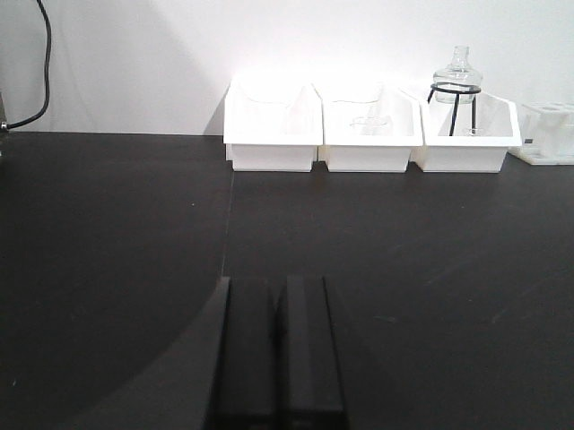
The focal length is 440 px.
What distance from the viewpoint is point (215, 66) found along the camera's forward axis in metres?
0.841

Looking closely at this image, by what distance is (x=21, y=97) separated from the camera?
84.7cm

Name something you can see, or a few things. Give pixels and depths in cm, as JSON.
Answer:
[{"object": "white wall", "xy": [134, 63], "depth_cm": 83.2}]

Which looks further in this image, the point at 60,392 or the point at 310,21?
the point at 310,21

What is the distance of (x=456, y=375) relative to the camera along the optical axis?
332 mm

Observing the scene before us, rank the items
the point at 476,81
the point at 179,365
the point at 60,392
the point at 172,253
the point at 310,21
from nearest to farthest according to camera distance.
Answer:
the point at 179,365 → the point at 60,392 → the point at 172,253 → the point at 476,81 → the point at 310,21

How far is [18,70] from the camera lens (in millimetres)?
825

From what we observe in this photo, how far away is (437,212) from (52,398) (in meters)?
0.479

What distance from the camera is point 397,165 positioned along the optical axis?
2.350ft

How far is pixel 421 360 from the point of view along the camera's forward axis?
1.133ft

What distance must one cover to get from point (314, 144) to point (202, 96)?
0.299m

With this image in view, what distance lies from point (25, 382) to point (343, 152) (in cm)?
51.9

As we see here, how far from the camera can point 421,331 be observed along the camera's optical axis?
1.232ft

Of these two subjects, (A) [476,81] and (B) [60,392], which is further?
(A) [476,81]

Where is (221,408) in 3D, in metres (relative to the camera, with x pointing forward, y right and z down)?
(0.074, -0.009, 0.035)

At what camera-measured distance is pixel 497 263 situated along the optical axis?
479 mm

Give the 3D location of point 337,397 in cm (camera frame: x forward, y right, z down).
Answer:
(7.3, 1.0, 3.3)

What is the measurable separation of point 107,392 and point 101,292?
0.123m
